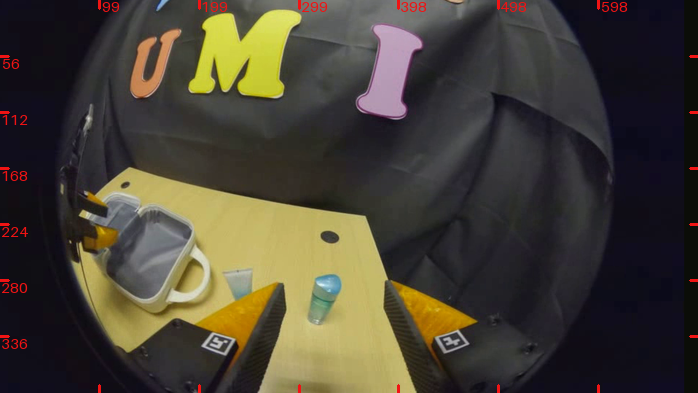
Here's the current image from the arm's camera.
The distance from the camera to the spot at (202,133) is 24.8 in.
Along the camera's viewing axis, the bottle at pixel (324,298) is 13.7 in out.
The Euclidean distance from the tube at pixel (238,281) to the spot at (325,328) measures 8.3 in.
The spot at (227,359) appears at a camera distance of 2.3 in.
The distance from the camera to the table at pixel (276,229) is 25.9 in.
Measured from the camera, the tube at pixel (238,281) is 12.9 in away.
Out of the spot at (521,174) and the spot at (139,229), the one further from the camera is the spot at (521,174).
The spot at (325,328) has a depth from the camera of 16.0 in.
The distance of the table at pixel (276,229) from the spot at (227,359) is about 24.6 in.
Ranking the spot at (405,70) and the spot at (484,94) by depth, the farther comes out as the spot at (484,94).
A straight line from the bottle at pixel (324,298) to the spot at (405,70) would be 26.6 in long.
